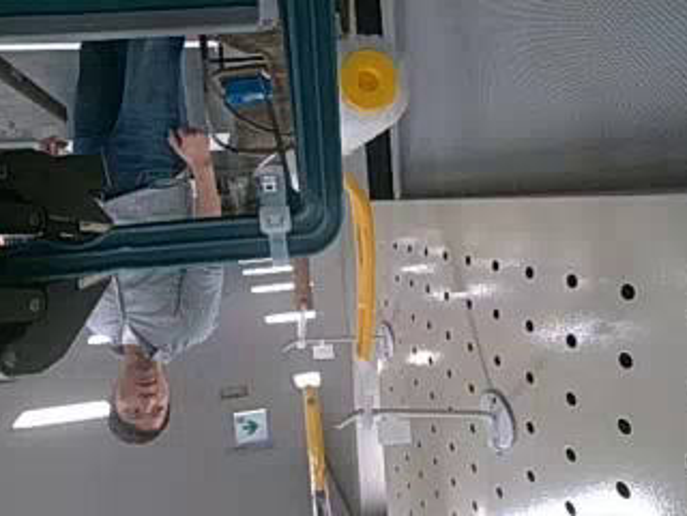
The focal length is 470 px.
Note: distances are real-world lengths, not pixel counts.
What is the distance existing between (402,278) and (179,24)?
25.8cm

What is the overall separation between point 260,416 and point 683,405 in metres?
3.340

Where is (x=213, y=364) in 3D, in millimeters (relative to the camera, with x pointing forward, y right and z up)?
(3348, -959, -785)

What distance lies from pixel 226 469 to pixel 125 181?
2608mm

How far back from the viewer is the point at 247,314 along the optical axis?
139.54 inches

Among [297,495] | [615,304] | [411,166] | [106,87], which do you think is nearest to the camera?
[615,304]

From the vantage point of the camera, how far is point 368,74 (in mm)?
202

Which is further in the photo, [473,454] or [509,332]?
[473,454]

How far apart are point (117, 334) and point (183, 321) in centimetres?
19.7

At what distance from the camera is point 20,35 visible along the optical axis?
23.0 cm

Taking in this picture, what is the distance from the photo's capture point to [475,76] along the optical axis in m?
0.331

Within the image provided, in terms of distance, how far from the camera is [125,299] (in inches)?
44.45

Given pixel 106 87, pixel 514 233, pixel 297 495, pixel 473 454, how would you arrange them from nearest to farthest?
1. pixel 514 233
2. pixel 473 454
3. pixel 106 87
4. pixel 297 495

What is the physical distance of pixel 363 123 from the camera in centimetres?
20.9

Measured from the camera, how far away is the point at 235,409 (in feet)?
10.628

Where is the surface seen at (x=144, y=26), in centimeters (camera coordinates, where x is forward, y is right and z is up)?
(24.1, -10.7, 12.4)

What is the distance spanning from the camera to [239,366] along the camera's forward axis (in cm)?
338.2

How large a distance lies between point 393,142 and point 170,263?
368 mm

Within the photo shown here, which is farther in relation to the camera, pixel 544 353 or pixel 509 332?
pixel 509 332

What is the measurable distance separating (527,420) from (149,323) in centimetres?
105.2

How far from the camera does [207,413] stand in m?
3.199

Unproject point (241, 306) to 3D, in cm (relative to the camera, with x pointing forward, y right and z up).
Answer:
(355.8, -79.5, -37.6)

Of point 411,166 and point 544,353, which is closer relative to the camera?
point 544,353
